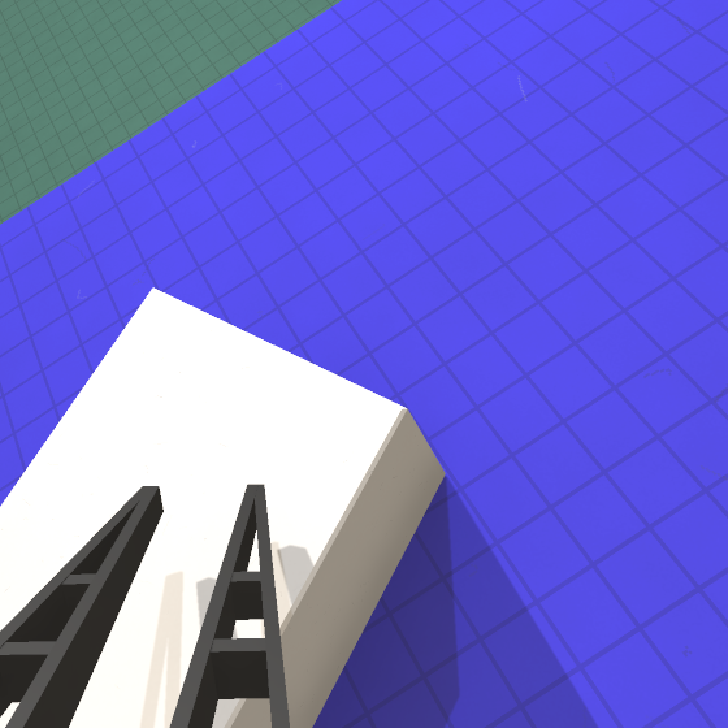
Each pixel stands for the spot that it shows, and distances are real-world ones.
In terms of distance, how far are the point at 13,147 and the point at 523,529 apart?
1614 millimetres

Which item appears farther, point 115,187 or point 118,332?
point 115,187

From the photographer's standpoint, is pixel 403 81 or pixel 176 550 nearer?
pixel 176 550

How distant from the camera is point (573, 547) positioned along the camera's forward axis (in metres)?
0.165

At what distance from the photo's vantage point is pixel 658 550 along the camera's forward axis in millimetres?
160

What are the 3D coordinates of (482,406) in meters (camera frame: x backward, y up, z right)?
(-0.186, -0.013, 0.035)

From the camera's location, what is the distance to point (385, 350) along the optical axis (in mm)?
202

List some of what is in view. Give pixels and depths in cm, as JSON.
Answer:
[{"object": "box", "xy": [203, 451], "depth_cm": 13.5}]

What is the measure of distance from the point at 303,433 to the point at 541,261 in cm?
10.9

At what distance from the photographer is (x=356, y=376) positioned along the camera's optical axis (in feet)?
0.658

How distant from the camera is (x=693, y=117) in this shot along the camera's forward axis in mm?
206

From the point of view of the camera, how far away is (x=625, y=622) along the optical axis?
0.156 m

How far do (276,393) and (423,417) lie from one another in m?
0.066

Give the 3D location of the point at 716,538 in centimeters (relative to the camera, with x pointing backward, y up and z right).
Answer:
(-15.8, -4.4, 8.9)

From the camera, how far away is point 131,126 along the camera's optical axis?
1357 mm

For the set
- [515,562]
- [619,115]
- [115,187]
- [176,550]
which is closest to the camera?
[176,550]

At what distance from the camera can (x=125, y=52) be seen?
1465 millimetres

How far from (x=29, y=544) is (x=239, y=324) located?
10.3 centimetres
